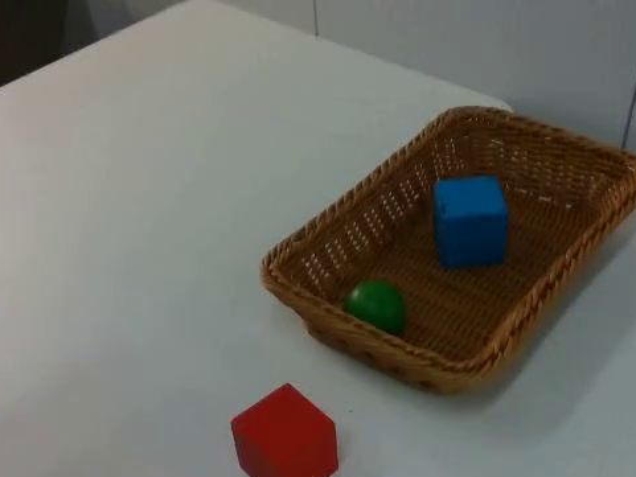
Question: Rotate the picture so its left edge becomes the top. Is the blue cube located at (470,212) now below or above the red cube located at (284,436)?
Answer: below

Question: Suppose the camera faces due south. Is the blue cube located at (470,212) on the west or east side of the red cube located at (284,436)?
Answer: west

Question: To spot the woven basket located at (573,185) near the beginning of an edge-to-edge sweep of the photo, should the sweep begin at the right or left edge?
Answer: right

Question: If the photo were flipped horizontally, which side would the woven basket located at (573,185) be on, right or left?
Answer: left

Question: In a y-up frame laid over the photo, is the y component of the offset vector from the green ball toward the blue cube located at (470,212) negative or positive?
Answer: positive

